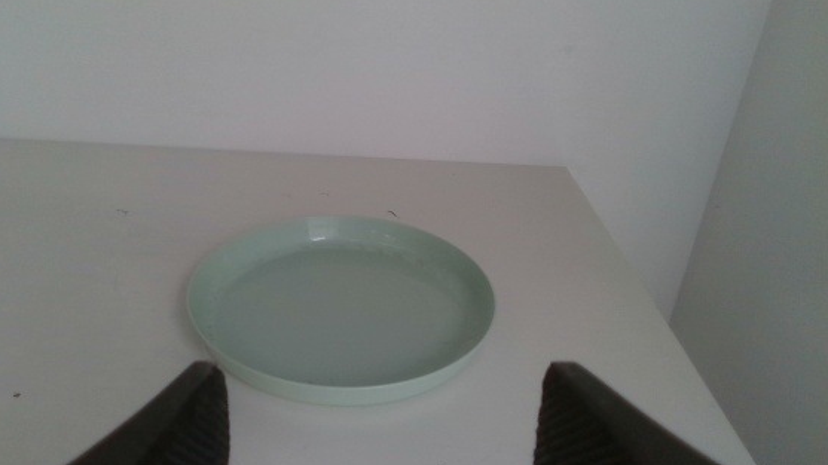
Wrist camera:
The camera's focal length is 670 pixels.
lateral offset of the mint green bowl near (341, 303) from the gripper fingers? 1.5 centimetres to the left
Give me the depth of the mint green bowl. roughly 42.8 centimetres
